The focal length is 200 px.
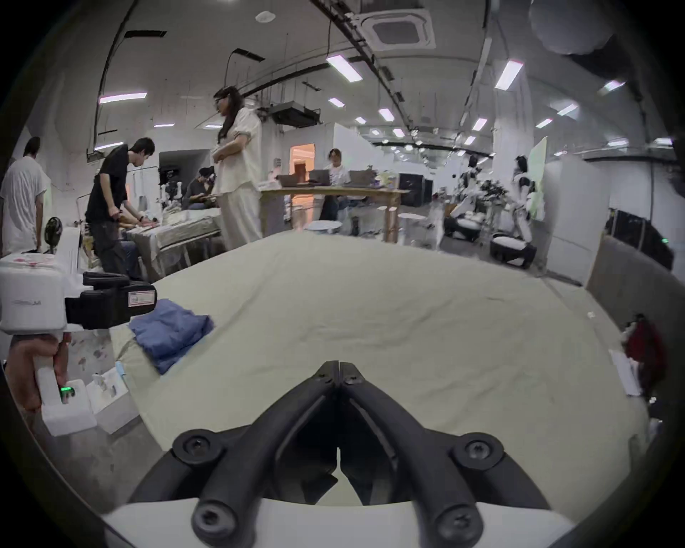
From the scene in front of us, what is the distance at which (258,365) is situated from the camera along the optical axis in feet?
1.11

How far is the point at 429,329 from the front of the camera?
1.466 feet

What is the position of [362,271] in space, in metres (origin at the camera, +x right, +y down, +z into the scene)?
(0.072, -0.011, 0.741)

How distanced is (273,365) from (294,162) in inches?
313.87

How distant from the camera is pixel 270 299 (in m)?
0.55

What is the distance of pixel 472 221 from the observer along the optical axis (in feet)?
10.23

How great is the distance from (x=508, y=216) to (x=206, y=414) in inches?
155.23

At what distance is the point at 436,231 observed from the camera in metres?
3.64

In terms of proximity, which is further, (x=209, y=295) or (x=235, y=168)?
(x=235, y=168)

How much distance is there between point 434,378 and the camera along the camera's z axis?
1.047 ft

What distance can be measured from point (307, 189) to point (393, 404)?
2129mm

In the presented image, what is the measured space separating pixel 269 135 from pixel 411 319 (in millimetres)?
7946

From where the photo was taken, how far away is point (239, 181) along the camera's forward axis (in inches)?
45.50

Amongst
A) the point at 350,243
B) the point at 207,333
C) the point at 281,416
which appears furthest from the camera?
the point at 350,243

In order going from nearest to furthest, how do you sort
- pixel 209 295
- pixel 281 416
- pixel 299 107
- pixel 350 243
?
pixel 281 416 → pixel 209 295 → pixel 350 243 → pixel 299 107

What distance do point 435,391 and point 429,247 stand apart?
269.9 cm

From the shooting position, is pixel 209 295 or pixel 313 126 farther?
pixel 313 126

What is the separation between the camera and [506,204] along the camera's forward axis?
2.24m

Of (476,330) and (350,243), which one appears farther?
(350,243)

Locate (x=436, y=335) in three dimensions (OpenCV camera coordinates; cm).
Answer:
(21.8, 14.3, 42.6)

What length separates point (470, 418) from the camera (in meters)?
0.23

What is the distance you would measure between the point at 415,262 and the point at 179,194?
5707 millimetres

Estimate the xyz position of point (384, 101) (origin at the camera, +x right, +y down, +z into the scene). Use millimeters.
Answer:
(1421, -5830, 5117)
